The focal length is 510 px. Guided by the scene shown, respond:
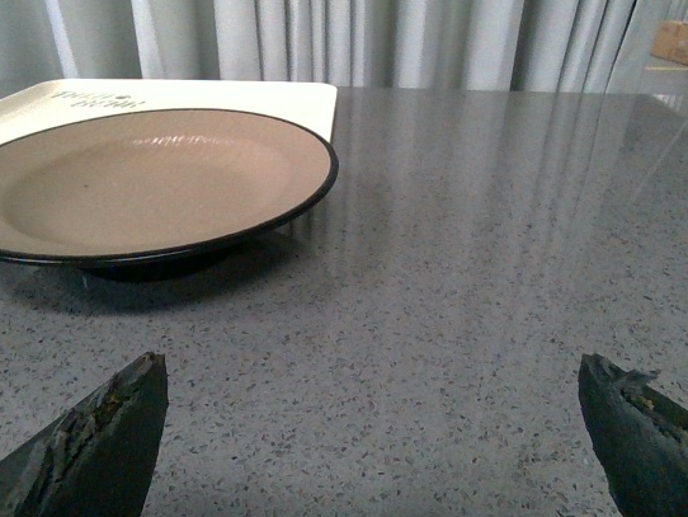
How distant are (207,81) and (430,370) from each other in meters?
0.58

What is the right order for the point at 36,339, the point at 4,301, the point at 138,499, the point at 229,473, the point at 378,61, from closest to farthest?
1. the point at 138,499
2. the point at 229,473
3. the point at 36,339
4. the point at 4,301
5. the point at 378,61

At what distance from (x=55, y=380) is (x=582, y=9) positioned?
2.305 feet

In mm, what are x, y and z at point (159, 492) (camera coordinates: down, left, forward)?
(78, 62, 165)

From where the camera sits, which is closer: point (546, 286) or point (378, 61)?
point (546, 286)

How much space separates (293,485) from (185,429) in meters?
0.05

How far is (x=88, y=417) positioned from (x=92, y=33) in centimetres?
75.8

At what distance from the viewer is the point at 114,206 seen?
1.059ft

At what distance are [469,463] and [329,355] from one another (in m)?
0.07

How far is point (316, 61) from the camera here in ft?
2.27

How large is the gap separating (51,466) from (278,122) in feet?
1.07

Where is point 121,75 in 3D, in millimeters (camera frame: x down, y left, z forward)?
(-269, 328, 724)

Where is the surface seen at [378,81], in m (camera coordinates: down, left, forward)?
(-0.245, -0.048, 0.702)

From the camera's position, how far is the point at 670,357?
236mm

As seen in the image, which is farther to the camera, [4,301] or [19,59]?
[19,59]

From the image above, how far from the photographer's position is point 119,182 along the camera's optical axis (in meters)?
0.34

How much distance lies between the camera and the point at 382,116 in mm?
584

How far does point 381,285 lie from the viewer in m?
0.28

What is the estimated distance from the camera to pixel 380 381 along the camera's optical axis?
0.21 m

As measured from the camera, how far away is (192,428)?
7.42 inches

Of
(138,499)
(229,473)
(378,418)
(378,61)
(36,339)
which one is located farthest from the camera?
(378,61)

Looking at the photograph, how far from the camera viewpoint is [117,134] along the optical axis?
0.36 metres

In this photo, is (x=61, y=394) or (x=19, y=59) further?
(x=19, y=59)
